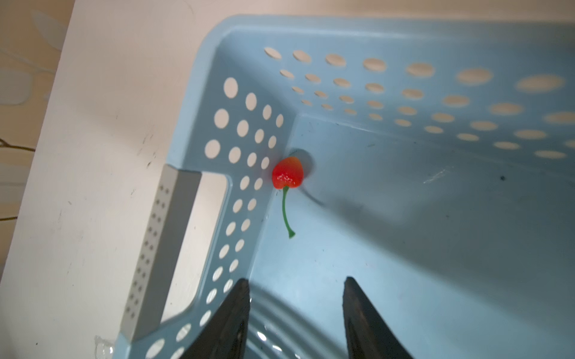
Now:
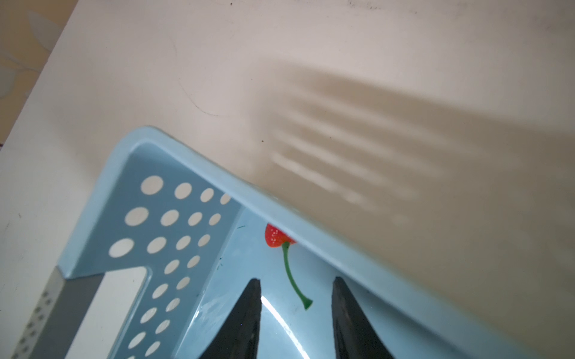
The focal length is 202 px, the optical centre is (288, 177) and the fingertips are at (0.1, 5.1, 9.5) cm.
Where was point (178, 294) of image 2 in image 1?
[249, 215]
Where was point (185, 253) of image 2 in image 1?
[253, 172]
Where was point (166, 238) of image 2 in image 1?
[240, 150]
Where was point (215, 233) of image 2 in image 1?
[271, 158]
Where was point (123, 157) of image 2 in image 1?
[211, 51]
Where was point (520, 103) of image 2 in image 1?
out of view
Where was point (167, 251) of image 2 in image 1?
[242, 165]
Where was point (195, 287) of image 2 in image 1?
[260, 211]
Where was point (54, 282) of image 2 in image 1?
[168, 175]
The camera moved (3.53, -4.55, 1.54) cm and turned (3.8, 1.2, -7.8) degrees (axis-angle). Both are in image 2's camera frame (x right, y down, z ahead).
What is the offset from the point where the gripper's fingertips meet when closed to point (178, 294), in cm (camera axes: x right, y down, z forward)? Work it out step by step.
Match in image 1: (249, 215)
Lens distortion: small
With the camera's turn undone = (249, 215) rotated by (-3.8, -1.2, 7.8) degrees = (238, 223)
Parallax in y = 223 - 294 = -71 px
Pixels from centre = 223 - 177 = 46 px
Depth = (focal length * move down - pixels from centre * move ahead) / parallax = (202 * (-4.55) - 46 * 1.54) / (-71) = (-919.1 - 70.84) / (-71) = -989.94 / (-71) = 13.9 cm
Right of the camera ~ -7.6 cm
Down from the camera ~ 7.5 cm
From the fingertips = (right, down, depth) - fingertips = (-7.6, 7.5, 13.9) - (0.1, 5.1, 9.5) = (-7.7, 2.4, 4.4) cm
If I closed now, would that point be between the fingertips? no
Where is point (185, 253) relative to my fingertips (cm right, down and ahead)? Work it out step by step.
Match in image 1: (253, 172)
Lens distortion: small
With the camera's turn undone = (253, 172) rotated by (-3.8, -1.2, 7.8) degrees = (249, 180)
Parallax in y = 180 - 253 = -73 px
Pixels from centre = 180 - 177 = 3 px
Depth = (focal length * move down - pixels from centre * move ahead) / parallax = (202 * (-4.55) - 3 * 1.54) / (-73) = (-919.1 - 4.62) / (-73) = -923.72 / (-73) = 12.7 cm
Right of the camera ~ -6.5 cm
Down from the camera ~ 4.5 cm
From the fingertips = (right, down, depth) - fingertips = (-6.5, 4.5, 12.7) - (0.1, 5.1, 9.5) = (-6.6, -0.6, 3.2) cm
If I closed now, would that point be between the fingertips? no
